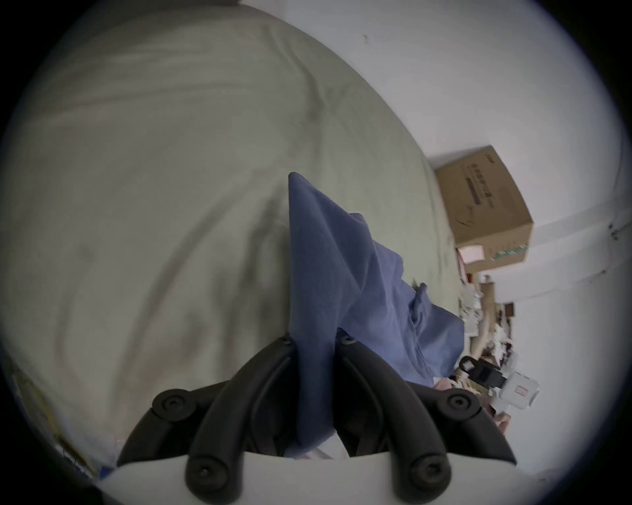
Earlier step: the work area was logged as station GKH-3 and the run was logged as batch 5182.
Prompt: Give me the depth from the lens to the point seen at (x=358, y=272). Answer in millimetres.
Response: 157 millimetres

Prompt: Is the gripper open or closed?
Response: Mostly closed, pinching fabric

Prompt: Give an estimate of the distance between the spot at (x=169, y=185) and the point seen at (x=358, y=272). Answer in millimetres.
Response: 170 millimetres

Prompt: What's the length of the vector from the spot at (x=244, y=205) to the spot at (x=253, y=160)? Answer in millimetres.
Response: 53 millimetres

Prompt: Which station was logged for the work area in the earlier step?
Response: GKH-3

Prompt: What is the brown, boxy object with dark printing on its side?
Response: It is a cardboard box.

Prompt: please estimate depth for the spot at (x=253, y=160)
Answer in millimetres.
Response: 164 millimetres

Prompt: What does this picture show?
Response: A black two-fingered gripper holds a piece of blue fabric over a pale green cloth-like surface, with a cardboard box and assorted clutter off to the right near a white wall.

